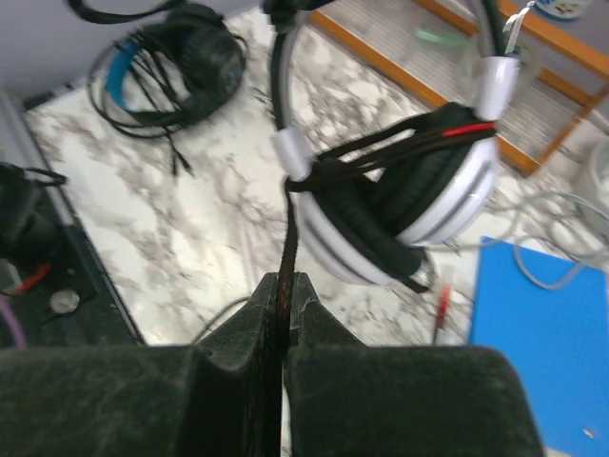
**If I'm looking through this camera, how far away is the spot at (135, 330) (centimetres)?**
43.9 centimetres

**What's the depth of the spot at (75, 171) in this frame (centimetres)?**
52.3 centimetres

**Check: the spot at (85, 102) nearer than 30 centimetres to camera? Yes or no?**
No

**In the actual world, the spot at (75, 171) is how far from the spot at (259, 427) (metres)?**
0.574 metres

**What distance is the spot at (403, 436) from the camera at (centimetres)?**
2.8 centimetres

